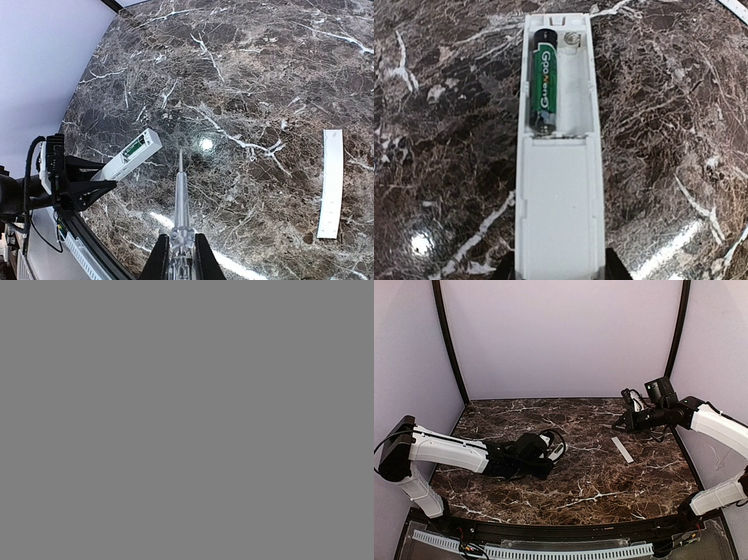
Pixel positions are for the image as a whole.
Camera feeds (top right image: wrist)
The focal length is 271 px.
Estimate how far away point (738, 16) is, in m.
0.254
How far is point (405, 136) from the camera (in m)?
0.179
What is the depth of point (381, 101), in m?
0.186
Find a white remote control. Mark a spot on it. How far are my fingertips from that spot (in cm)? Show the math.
Where the fingertips would meet: pixel (560, 261), depth: about 9.2 cm
White remote control: pixel (560, 188), depth: about 8.5 cm
Ahead = object depth - fingertip depth = 8.5 - 9.2 = -0.7 cm
Right of the fingertips: about -0.1 cm
Down from the fingertips: about -3.2 cm
Distance = sqrt(ahead^2 + right^2 + down^2) = sqrt((-0.7)^2 + (-0.1)^2 + (-3.2)^2) = 3.3 cm
